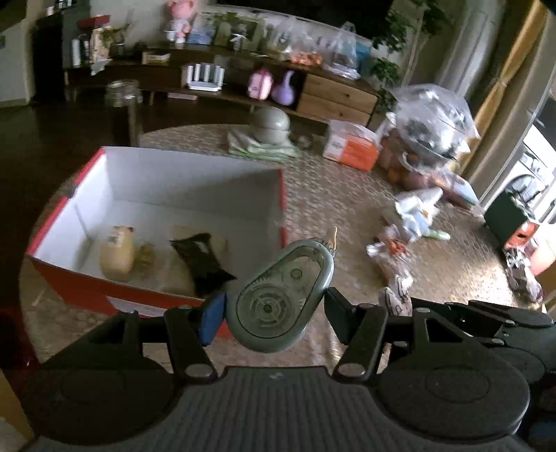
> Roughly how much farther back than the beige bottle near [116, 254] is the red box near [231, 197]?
0.117 meters.
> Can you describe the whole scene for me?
A table with a patterned cover holds an open red box with a white interior and a few items inside, along with plastic bags and packages on the right. Behind it is a wooden cabinet topped with vases, plants and bagged items, and a window with patterned curtains is on the right. Black gripper parts fill the lower part of the view.
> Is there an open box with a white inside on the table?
Yes, there is.
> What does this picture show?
It shows a black gripper with an oval grey-green object between its jaws, above a patterned tabletop with an open red-and-white box and various packages.
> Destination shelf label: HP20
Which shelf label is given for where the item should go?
The item should go to the shelf labelled HP20.
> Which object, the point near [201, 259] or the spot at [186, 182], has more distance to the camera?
The spot at [186, 182].
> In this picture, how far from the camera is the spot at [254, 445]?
0.038 meters.
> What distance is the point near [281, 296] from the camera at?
0.139 meters.
